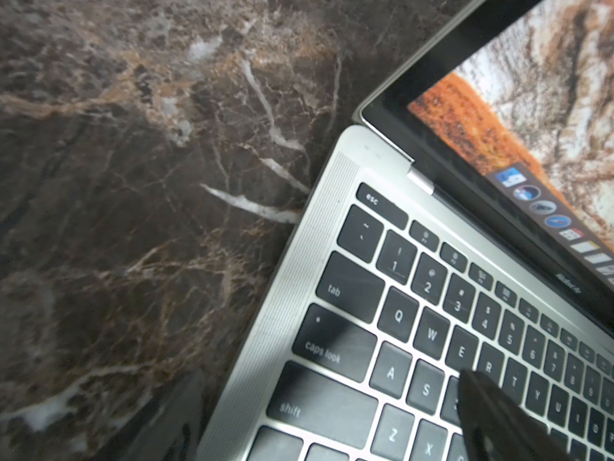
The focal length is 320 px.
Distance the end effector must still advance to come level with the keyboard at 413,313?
Around 33 millimeters to go.
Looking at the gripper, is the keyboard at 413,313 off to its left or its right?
My answer: right.
